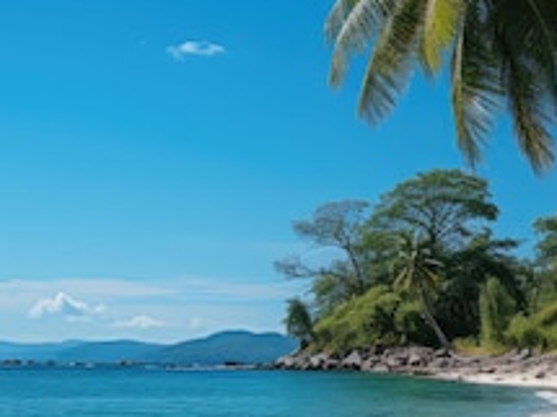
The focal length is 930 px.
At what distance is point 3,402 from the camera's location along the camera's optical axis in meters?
40.7

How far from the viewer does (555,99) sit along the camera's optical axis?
54.0ft

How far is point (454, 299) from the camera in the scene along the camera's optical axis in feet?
240

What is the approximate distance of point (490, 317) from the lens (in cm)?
6690

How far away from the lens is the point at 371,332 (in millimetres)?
76413

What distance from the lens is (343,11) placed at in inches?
740

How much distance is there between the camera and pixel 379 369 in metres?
72.1

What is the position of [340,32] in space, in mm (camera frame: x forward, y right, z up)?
(17610, 1211, 3279)

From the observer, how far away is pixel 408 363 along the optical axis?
225 feet

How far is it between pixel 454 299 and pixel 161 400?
3657 cm

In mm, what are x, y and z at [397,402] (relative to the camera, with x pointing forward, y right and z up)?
(31994, 4211, -6837)

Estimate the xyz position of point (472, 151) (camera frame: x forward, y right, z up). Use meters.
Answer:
(17.53, 3.74, 1.09)

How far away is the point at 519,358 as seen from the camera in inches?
2289
